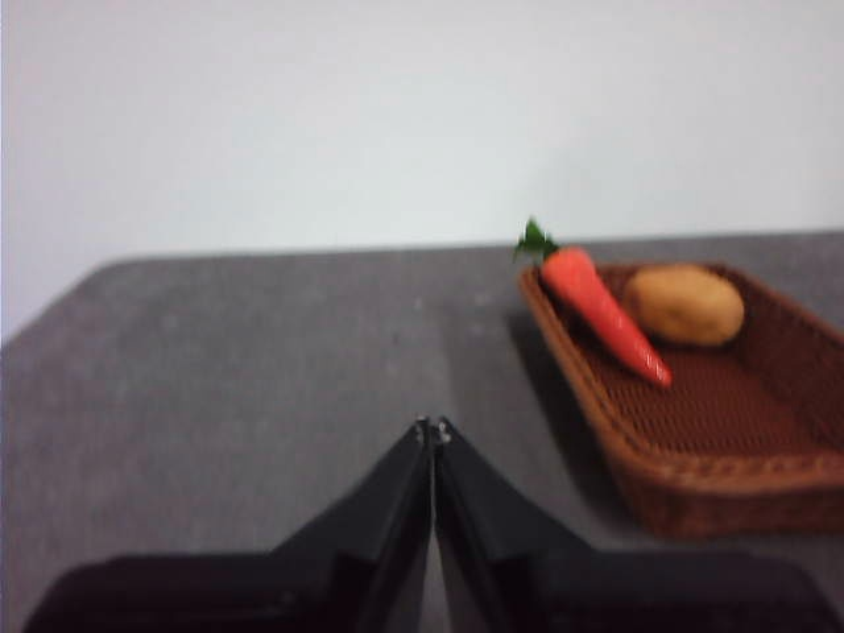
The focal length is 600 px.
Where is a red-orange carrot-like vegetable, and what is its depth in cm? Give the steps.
Location: (607, 309)
Edges: (525, 227), (672, 380)
Span in the image = √((672 - 525)² + (380 - 227)²) = 212 px
True span ≈ 17.0 cm
Distance from the camera = focal length · true span / span in the image = 600 · 17.0 / 212 = 48.1 cm
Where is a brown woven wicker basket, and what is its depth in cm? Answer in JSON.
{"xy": [687, 435], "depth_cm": 37.3}
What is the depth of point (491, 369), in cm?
46.8
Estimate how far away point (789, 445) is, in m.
0.366
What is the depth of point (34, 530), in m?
0.309
